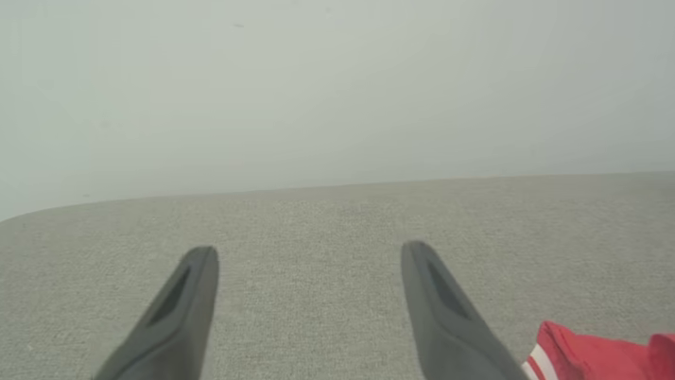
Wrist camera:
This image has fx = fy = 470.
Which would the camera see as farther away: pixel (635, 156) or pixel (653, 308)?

pixel (635, 156)

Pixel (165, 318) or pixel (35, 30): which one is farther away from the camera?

pixel (35, 30)

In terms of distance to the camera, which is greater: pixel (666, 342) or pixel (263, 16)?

pixel (263, 16)

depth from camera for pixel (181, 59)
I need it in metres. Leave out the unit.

0.643

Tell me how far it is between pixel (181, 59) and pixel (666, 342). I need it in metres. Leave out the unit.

0.621

